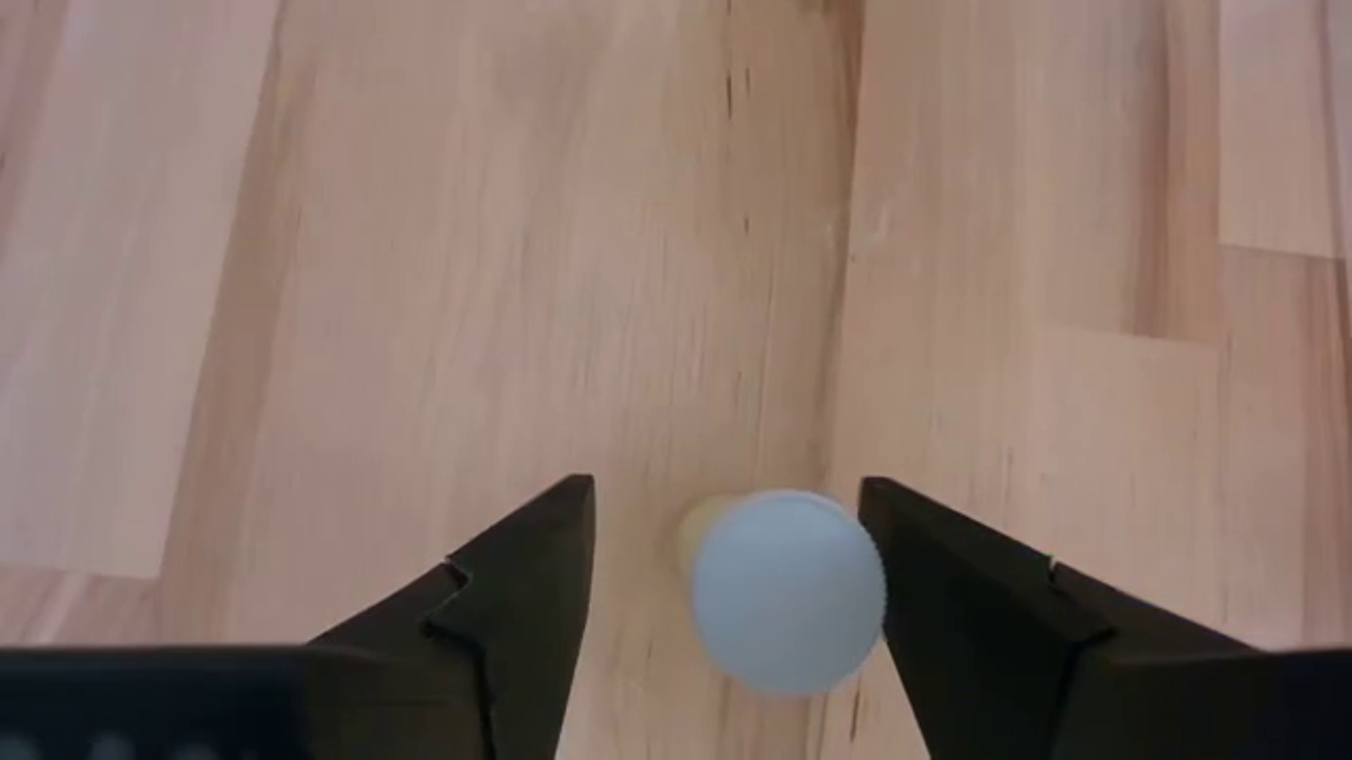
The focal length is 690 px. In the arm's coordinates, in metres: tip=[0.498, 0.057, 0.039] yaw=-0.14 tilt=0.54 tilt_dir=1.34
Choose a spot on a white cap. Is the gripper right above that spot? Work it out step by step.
White cap: at (786, 579)
Where the gripper would land: (736, 500)
Error right in the picture ≈ 0.003 m
Error up in the picture ≈ -0.011 m
Picture right, in the arm's axes = (cos(yaw), sin(yaw)) = (cos(-0.14), sin(-0.14)) = (0.990, -0.140)
Picture up, in the arm's axes = (-sin(yaw), cos(yaw)) = (0.140, 0.990)
Move = error right * picture right + error up * picture up = 0.003 * (0.990, -0.140) + (-0.011) * (0.140, 0.990) = (0.001, -0.011) m
Target = tip + move = (0.498, 0.057) + (0.001, -0.011) = (0.499, 0.046) m
Distance to move = sqrt(0.001^2 + (-0.011)^2) = 0.011 m
Lined up (within 0.02 m)? 0.011 < 0.02, so yes
